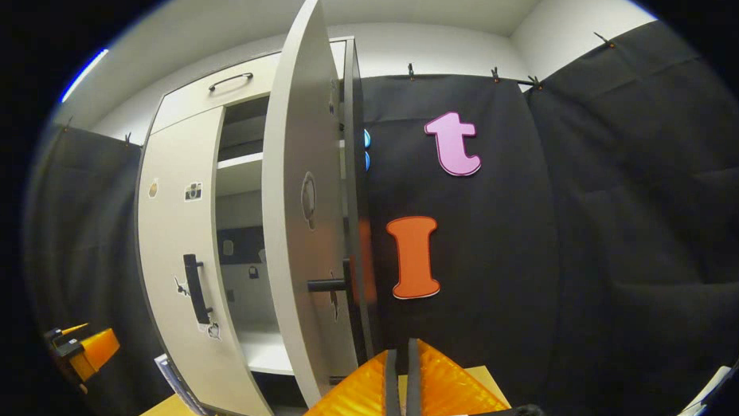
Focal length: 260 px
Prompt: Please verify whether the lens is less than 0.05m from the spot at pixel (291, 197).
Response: no

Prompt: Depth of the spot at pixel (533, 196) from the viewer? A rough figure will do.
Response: 0.35m

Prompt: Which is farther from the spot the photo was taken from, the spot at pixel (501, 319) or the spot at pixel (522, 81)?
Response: the spot at pixel (522, 81)

